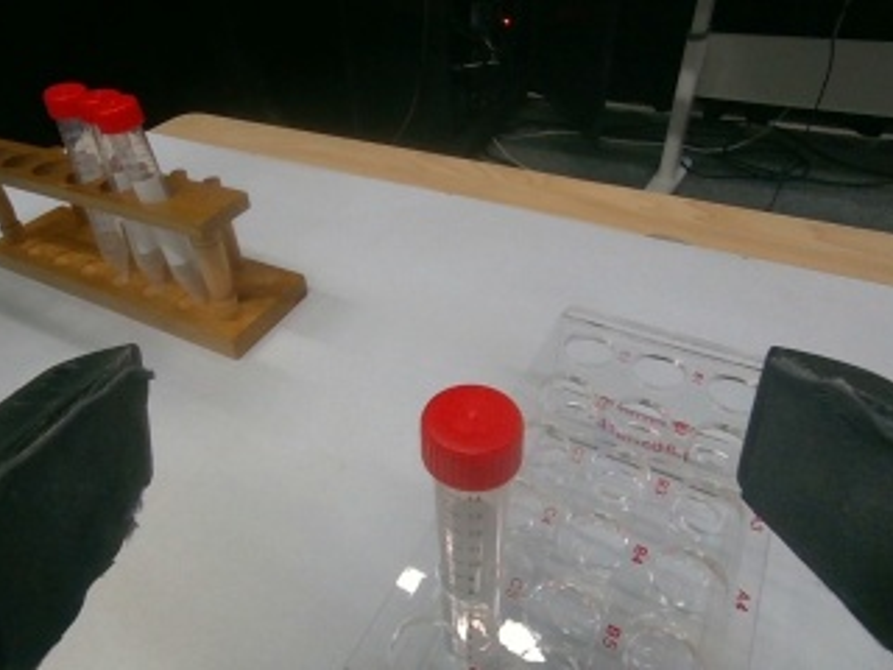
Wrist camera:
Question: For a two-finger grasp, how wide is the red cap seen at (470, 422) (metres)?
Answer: 0.020 metres

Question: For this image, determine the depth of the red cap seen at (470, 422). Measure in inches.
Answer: 4.8 inches

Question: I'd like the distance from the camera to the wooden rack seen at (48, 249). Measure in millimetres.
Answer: 421 millimetres

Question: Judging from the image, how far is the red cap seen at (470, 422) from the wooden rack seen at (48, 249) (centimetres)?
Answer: 39.7 centimetres

